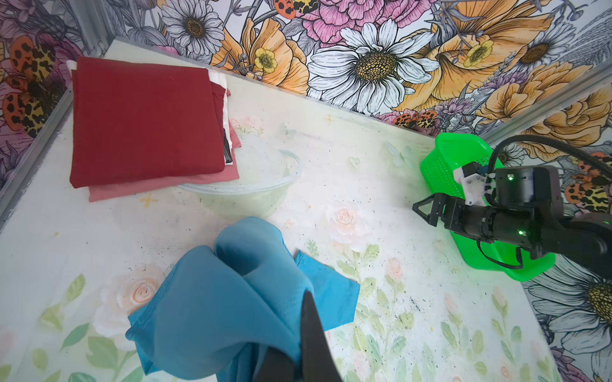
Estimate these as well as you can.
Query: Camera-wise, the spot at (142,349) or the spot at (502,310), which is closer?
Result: spot at (142,349)
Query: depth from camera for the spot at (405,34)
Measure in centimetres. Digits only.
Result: 50.4
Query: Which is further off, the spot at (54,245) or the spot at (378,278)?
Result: spot at (378,278)
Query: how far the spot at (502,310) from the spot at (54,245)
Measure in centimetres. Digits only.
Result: 91.1
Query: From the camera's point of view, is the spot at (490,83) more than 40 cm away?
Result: yep
